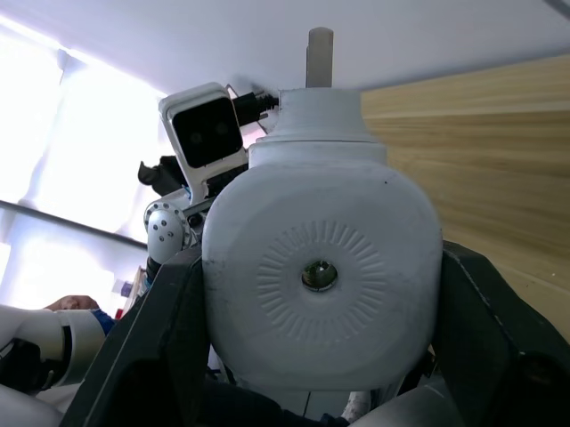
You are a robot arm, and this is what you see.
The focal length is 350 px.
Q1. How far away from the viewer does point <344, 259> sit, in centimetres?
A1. I'd say 8.0 centimetres.

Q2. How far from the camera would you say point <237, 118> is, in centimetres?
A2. Point <237, 118> sits about 22.4 centimetres away.

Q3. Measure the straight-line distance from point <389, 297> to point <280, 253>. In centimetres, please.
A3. approx 2.7 centimetres

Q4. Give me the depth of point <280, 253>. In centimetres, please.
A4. It's 8.0 centimetres away.

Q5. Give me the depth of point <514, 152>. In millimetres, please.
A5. That's 318 millimetres.

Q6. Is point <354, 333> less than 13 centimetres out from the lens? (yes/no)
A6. Yes.

